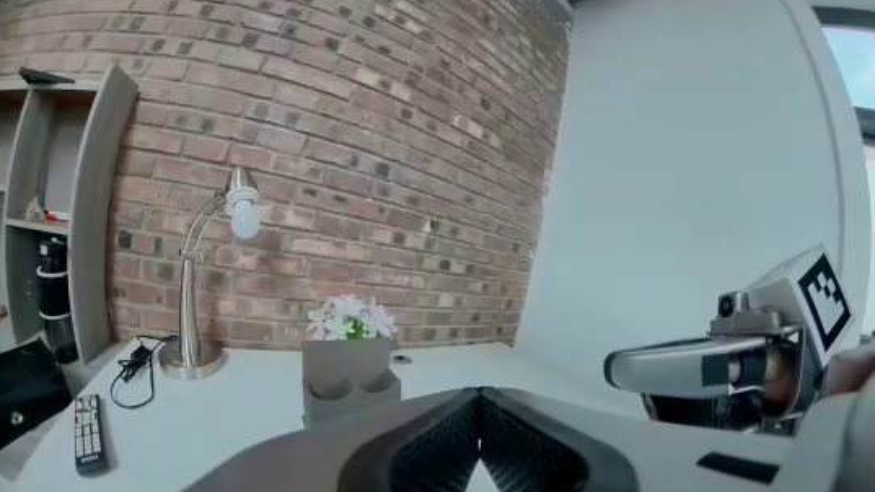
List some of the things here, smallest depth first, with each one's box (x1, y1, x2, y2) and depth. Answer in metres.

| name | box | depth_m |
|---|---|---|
| gray organizer box | [301, 337, 401, 428] | 0.362 |
| white flower | [306, 295, 396, 340] | 0.464 |

